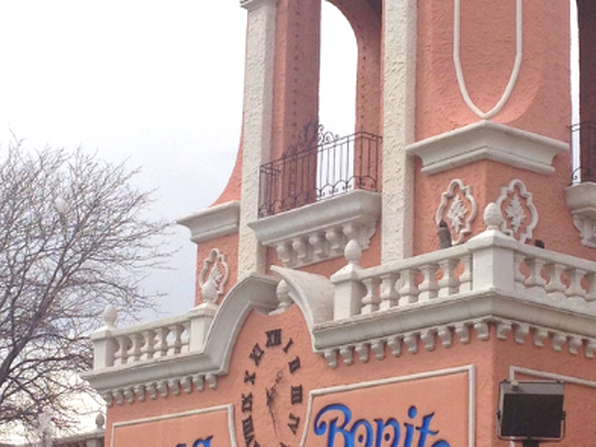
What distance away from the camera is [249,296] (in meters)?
19.6

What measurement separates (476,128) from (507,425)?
922cm

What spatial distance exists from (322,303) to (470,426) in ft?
9.88

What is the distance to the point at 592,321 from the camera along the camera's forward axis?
1739 centimetres

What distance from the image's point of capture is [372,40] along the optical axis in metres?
25.5

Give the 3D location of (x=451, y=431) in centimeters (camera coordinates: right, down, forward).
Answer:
(167, 226, 1673)

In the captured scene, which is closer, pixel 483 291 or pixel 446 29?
pixel 483 291

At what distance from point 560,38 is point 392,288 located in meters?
5.15

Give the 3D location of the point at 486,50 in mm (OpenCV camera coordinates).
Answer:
(2541, -2333, 20970)

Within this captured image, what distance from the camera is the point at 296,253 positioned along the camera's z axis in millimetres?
22003

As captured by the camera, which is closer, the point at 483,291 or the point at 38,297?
the point at 483,291

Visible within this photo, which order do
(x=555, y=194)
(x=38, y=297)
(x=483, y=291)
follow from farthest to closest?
(x=38, y=297)
(x=555, y=194)
(x=483, y=291)

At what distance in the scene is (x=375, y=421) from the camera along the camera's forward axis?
17666mm

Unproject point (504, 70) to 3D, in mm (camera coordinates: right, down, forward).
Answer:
(2768, -2052, 20817)

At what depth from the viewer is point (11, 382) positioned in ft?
98.1

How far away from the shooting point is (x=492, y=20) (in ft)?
69.3

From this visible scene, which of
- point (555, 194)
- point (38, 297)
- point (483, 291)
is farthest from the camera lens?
point (38, 297)

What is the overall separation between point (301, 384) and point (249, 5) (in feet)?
23.7

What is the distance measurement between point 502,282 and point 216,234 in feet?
25.2

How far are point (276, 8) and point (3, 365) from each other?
9.99 m

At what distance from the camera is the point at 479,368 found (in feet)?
54.6

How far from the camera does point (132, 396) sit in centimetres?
2147
